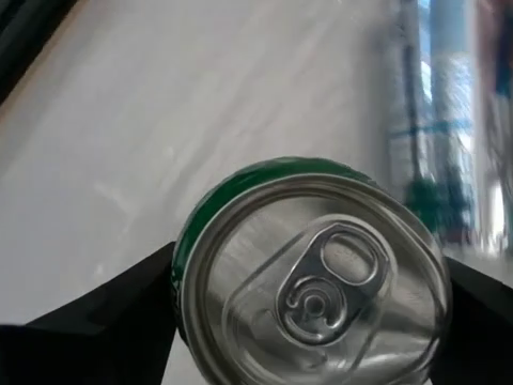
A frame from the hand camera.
camera depth of the upright green can at 312,289 = 73 millimetres
the upright green can at 312,289 lateral offset = 3 millimetres right
